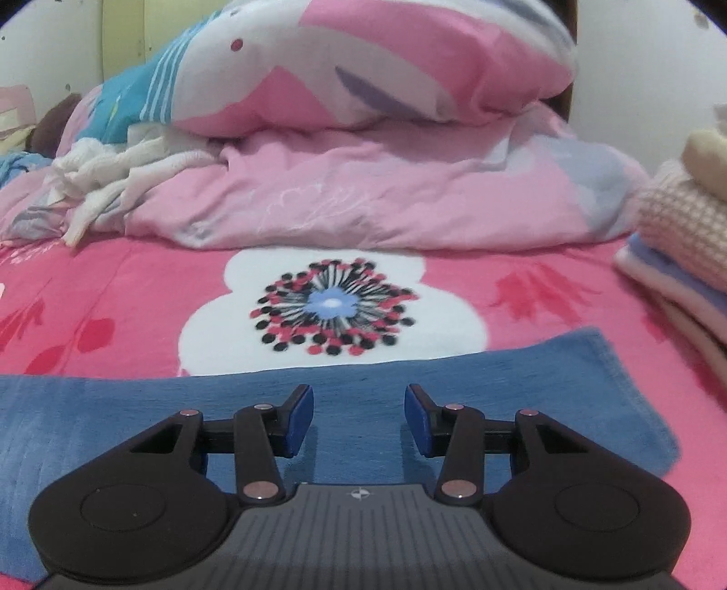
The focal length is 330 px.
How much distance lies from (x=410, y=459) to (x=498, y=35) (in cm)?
47.8

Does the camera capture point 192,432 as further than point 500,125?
No

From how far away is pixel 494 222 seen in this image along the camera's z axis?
1.123 ft

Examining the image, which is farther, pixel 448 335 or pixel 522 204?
pixel 522 204

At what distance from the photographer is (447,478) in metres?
0.06

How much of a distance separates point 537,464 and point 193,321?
27.4 centimetres

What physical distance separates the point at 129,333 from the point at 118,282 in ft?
0.33

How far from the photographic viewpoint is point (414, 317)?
269mm

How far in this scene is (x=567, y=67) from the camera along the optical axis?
0.35 metres

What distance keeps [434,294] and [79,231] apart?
49.7 centimetres

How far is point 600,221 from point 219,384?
478 mm

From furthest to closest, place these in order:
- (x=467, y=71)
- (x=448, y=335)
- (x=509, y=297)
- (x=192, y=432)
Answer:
1. (x=467, y=71)
2. (x=509, y=297)
3. (x=448, y=335)
4. (x=192, y=432)

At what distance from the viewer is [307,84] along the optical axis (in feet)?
1.27

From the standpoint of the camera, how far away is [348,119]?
44.1cm

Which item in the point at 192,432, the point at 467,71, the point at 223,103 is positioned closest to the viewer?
the point at 192,432

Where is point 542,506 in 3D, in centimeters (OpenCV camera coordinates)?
(3.3, 3.5, 4.7)

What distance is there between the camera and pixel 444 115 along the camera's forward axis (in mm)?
416

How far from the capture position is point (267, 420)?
9.2 centimetres

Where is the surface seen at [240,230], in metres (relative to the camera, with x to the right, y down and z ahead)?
(-0.127, -0.085, 0.338)

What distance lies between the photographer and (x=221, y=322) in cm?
26.5

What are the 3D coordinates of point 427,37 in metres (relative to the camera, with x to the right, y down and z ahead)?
(0.082, -0.335, 0.311)

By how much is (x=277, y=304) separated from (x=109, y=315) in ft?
0.59
